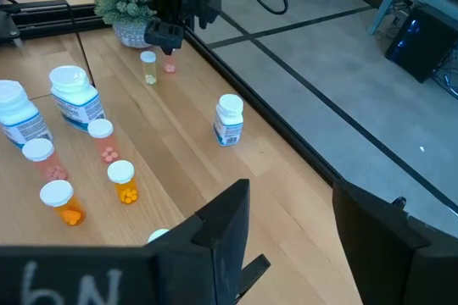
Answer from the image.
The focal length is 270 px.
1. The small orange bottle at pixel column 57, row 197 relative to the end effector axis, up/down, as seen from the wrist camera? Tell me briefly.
0.081 m down in the wrist view.
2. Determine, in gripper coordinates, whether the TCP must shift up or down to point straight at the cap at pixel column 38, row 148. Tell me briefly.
The gripper should go down.
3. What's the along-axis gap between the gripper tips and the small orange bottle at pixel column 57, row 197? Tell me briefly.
0.137 m ahead.
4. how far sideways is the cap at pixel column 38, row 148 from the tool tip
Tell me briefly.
Probably 0.257 m left.
